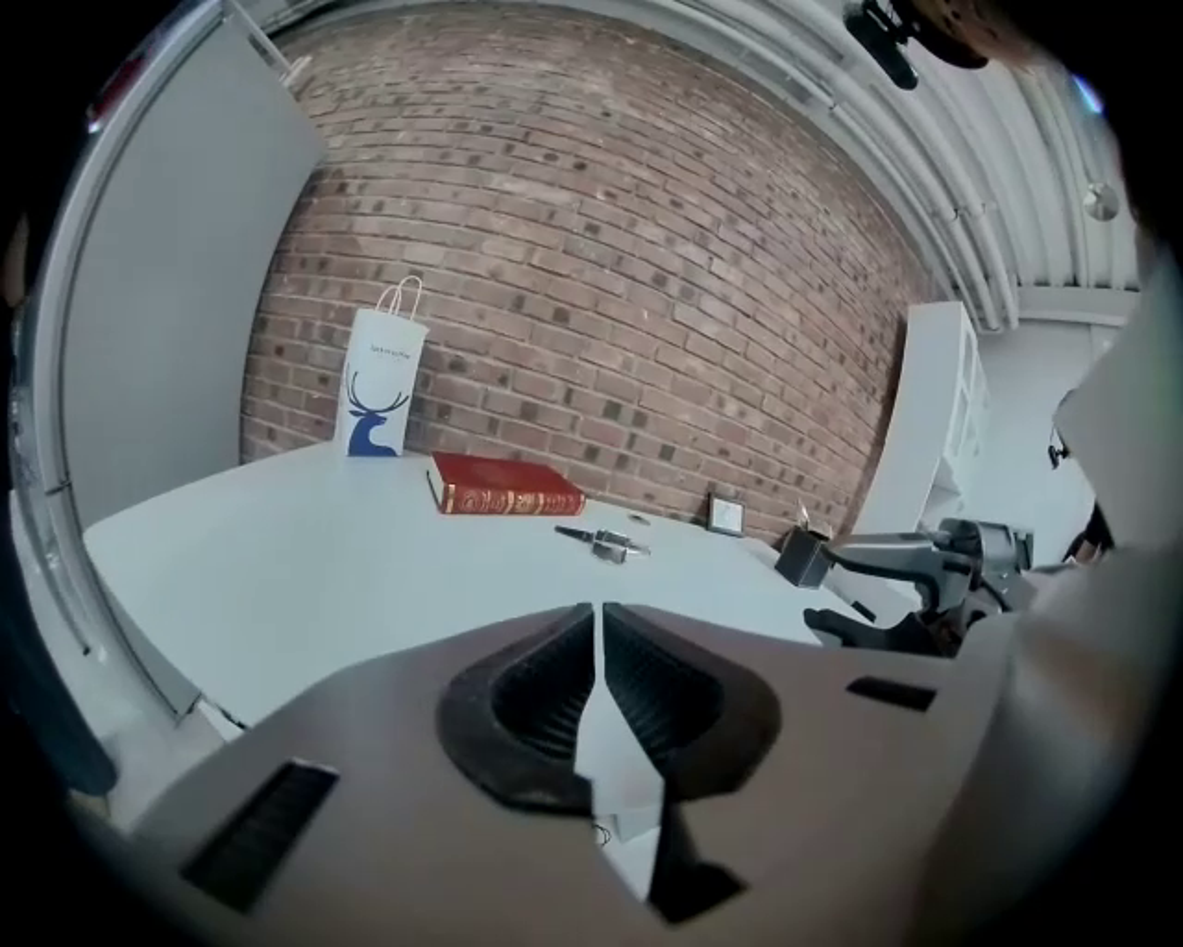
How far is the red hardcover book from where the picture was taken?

0.390 meters.

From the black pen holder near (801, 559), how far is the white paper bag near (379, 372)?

0.935 meters.

